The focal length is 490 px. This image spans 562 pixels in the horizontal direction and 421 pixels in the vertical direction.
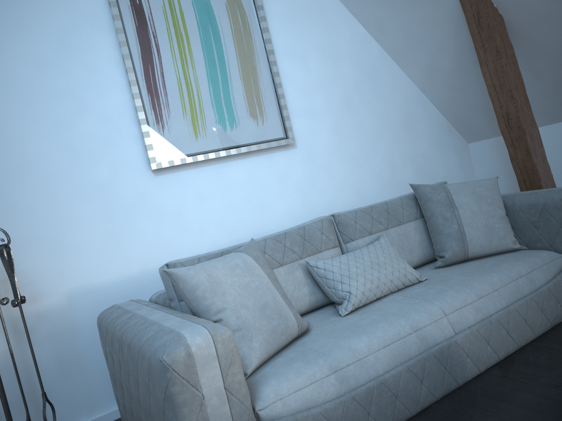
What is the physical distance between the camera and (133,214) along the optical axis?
2.65 m

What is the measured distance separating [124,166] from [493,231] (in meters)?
2.02

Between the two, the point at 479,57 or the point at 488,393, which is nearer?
the point at 488,393

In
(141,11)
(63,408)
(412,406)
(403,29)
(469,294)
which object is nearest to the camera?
(412,406)

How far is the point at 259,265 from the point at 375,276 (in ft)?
1.96

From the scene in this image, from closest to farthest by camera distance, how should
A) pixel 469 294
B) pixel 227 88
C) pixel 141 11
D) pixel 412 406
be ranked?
pixel 412 406
pixel 469 294
pixel 141 11
pixel 227 88

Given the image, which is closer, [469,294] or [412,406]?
[412,406]

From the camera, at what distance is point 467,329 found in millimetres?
2057

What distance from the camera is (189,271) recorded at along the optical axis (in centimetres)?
186

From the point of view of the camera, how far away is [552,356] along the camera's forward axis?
2078 millimetres

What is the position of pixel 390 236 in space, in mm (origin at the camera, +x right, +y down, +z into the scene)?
(603, 144, 2679)

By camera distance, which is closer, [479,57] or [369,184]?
[479,57]

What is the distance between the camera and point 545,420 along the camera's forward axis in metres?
1.64

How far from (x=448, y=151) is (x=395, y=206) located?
4.75 ft

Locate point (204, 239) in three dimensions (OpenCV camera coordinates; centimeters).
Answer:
(-45, 17, 284)

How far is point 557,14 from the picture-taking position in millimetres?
2792

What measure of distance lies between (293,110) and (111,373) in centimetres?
194

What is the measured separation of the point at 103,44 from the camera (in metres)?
2.63

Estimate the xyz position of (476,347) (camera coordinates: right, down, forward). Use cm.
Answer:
(82, 58, 205)

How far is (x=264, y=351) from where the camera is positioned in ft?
5.97

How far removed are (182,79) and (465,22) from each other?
1844 mm

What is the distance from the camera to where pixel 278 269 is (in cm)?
231

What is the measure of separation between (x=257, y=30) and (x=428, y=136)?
5.32ft
